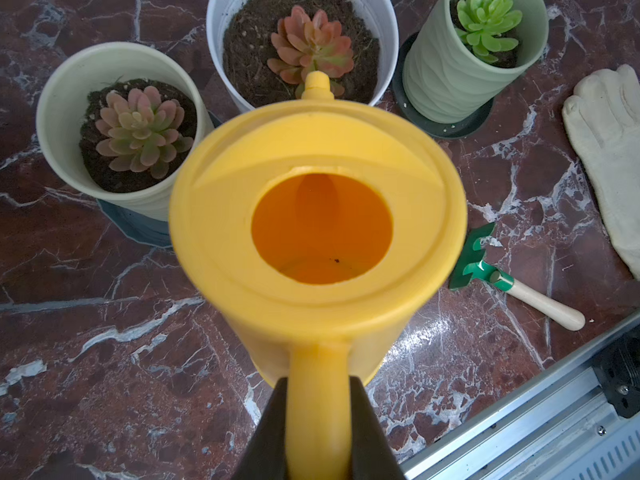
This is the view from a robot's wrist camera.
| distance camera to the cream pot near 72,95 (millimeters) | 186 |
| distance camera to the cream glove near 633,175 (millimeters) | 353 |
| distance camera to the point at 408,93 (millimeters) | 306 |
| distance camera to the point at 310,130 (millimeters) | 91 |
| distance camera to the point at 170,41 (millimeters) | 287 |
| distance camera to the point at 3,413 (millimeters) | 236 |
